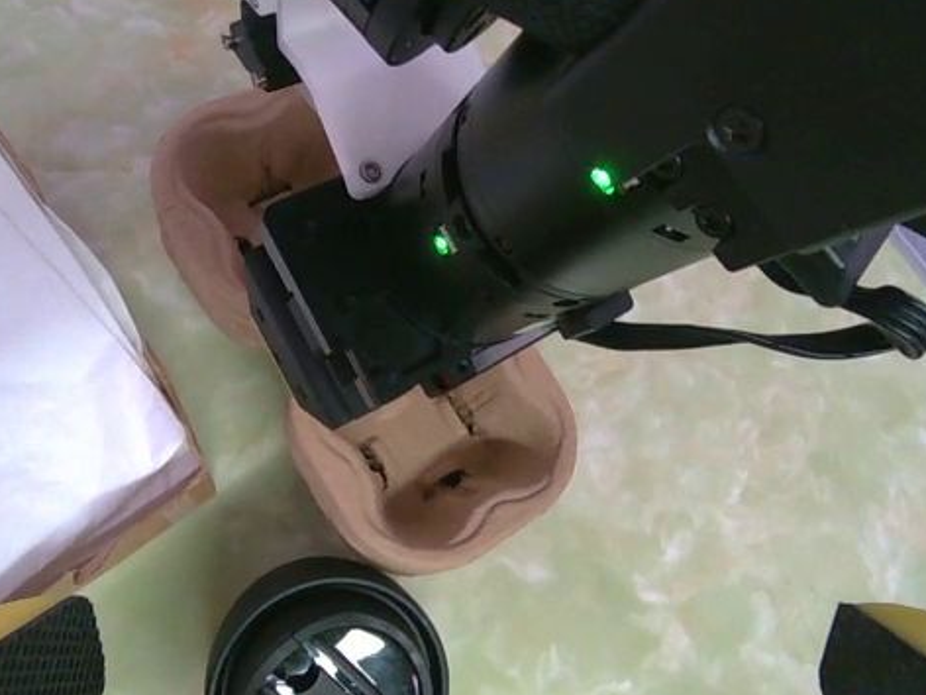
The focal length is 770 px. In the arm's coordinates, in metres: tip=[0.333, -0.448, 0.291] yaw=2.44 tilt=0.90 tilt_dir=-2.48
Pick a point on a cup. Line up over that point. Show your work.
Cup: at (326, 694)
Spot straight below the gripper: (321, 620)
Gap right in the image ≈ 0.004 m
Gap up in the image ≈ -0.024 m
Image right, in the arm's axes = (cos(yaw), sin(yaw)) = (cos(2.44), sin(2.44)) = (-0.764, 0.645)
Image up, in the arm's axes = (-sin(yaw), cos(yaw)) = (-0.645, -0.764)
Move = gap right × image right + gap up × image up = 0.004 × (-0.764, 0.645) + (-0.024) × (-0.645, -0.764) = (0.012, 0.021) m
Goal = tip + move = (0.333, -0.448) + (0.012, 0.021) = (0.345, -0.427) m
Distance to move = √(0.012² + 0.021²) = 0.024 m
Lined up to begin with (within 0.02 m)? 0.024 ≥ 0.02, so no
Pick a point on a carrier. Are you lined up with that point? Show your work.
Carrier: at (460, 487)
Spot straight below the gripper: (321, 620)
Gap right in the image ≈ 0.056 m
Gap up in the image ≈ 0.056 m
Image right, in the arm's axes = (cos(yaw), sin(yaw)) = (cos(2.44), sin(2.44)) = (-0.764, 0.645)
Image up, in the arm's axes = (-sin(yaw), cos(yaw)) = (-0.645, -0.764)
Move = gap right × image right + gap up × image up = 0.056 × (-0.764, 0.645) + 0.056 × (-0.645, -0.764) = (-0.079, -0.007) m
Goal = tip + move = (0.333, -0.448) + (-0.079, -0.007) = (0.254, -0.455) m
Distance to move = √((-0.079)² + (-0.007)²) = 0.079 m
Lined up (within 0.02 m)? 0.079 ≥ 0.02, so no
